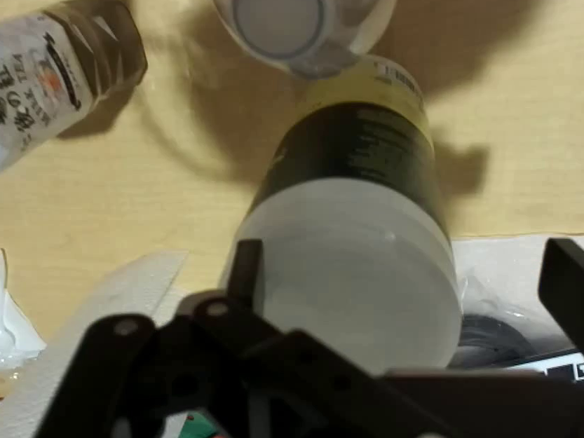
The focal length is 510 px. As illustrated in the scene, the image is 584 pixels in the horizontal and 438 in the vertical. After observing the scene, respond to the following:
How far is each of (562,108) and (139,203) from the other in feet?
1.052

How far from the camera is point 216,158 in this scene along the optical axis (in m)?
0.390

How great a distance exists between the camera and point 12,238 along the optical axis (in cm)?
46.4

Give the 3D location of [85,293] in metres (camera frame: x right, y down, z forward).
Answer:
(-0.192, 0.069, 0.486)

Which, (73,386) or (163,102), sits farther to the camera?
(163,102)

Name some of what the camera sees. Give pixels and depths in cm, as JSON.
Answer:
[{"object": "slim milk tea bottle", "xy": [25, 90], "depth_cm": 24.1}]

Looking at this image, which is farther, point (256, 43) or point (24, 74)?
point (24, 74)

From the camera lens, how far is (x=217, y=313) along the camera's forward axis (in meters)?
0.113

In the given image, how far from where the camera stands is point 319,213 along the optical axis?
6.06 inches

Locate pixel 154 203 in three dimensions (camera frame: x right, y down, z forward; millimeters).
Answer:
(-111, -13, 421)

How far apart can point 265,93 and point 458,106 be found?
0.432 feet

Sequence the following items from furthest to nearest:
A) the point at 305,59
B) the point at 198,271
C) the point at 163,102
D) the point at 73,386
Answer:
the point at 198,271, the point at 163,102, the point at 305,59, the point at 73,386

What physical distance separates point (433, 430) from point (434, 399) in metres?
0.019

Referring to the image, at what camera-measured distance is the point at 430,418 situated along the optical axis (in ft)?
0.244

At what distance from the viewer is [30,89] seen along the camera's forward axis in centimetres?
24.4

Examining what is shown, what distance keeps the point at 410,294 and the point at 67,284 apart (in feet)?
1.356

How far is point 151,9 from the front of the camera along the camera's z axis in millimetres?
341

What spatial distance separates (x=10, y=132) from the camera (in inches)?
9.06
